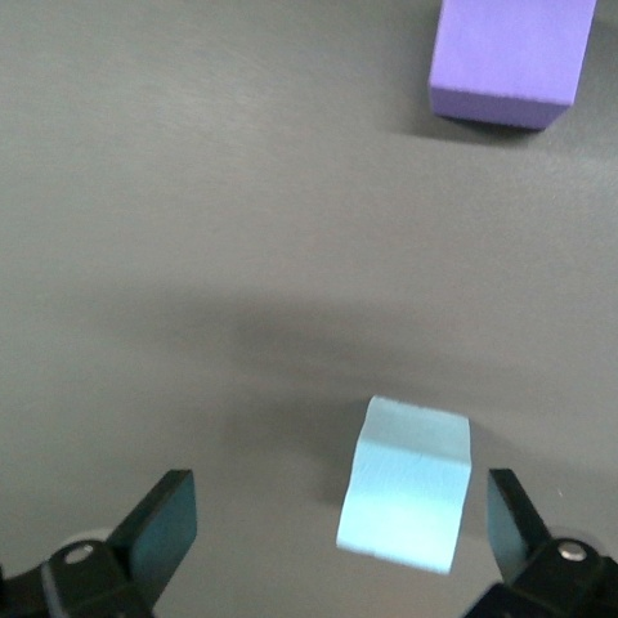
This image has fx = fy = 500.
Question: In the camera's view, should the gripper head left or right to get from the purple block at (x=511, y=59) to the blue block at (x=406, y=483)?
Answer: Left.

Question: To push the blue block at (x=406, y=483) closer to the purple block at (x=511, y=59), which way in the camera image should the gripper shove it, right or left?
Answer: Right.

